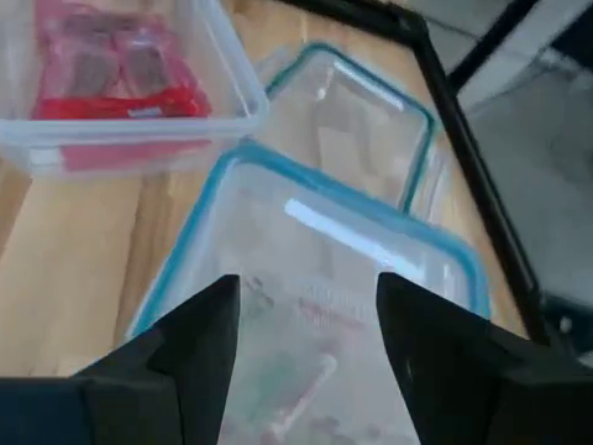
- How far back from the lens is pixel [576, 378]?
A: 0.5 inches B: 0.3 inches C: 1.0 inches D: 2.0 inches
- D: 2.0 inches
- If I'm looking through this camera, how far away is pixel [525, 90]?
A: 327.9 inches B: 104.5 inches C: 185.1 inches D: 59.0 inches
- B: 104.5 inches
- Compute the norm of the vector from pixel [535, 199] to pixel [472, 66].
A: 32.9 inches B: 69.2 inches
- A: 32.9 inches
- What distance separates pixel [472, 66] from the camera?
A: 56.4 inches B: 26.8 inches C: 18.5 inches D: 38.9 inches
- A: 56.4 inches
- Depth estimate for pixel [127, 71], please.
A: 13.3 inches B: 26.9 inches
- A: 13.3 inches
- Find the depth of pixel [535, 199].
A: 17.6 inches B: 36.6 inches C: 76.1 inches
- C: 76.1 inches
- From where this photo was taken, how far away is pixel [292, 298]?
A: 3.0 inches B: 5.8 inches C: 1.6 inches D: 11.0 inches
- D: 11.0 inches
